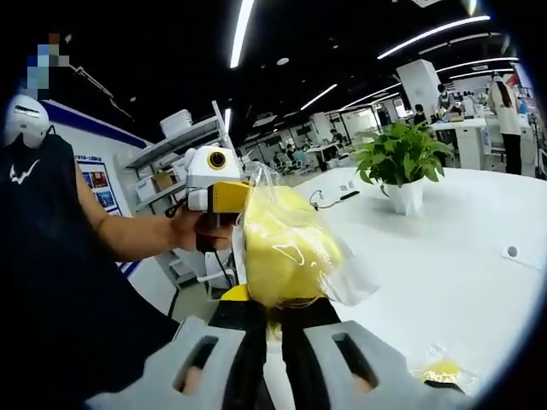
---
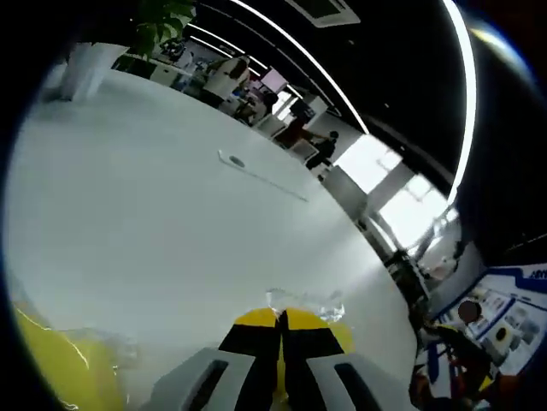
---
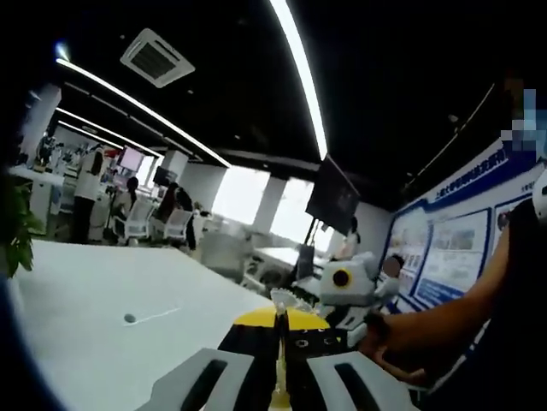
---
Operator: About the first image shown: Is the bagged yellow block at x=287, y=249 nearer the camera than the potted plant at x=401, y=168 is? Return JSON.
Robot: {"estimate": true}
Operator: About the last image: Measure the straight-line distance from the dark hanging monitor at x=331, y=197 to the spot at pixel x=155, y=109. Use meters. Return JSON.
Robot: {"estimate_m": 3.95}
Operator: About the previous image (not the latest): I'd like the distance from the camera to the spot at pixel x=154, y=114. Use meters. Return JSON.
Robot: {"estimate_m": 0.27}
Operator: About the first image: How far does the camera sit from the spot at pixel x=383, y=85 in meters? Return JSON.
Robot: {"estimate_m": 4.00}
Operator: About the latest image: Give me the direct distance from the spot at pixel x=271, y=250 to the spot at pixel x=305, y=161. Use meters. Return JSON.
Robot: {"estimate_m": 2.51}
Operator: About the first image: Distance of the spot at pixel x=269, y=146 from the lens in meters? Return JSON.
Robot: {"estimate_m": 5.64}
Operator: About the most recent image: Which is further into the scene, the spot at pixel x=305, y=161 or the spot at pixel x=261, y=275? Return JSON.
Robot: {"estimate": "spot at pixel x=305, y=161"}
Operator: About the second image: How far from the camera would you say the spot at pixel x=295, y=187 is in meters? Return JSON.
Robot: {"estimate_m": 0.56}
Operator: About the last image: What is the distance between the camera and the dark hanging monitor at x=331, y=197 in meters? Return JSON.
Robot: {"estimate_m": 1.06}
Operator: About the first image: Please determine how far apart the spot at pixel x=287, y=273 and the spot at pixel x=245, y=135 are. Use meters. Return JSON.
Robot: {"estimate_m": 6.10}
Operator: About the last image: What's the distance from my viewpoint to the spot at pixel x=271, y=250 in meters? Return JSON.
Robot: {"estimate_m": 2.82}
